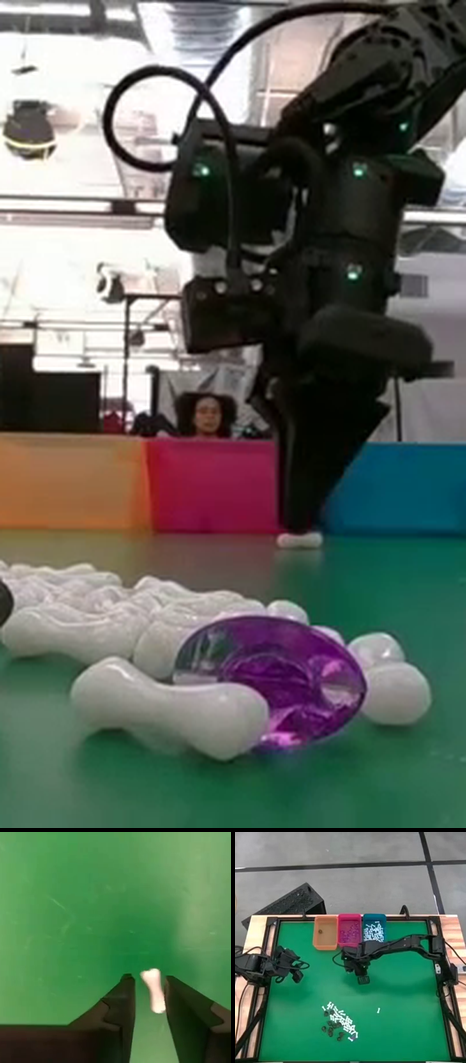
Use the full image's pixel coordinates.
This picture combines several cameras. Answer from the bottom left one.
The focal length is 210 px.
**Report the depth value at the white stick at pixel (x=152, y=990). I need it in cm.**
13.2

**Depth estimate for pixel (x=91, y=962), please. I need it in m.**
0.132

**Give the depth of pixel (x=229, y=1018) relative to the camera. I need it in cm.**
5.9

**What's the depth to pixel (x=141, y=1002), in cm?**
13.6

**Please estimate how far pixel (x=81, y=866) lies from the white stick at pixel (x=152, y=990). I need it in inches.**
3.4

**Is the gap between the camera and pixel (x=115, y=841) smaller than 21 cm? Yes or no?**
yes

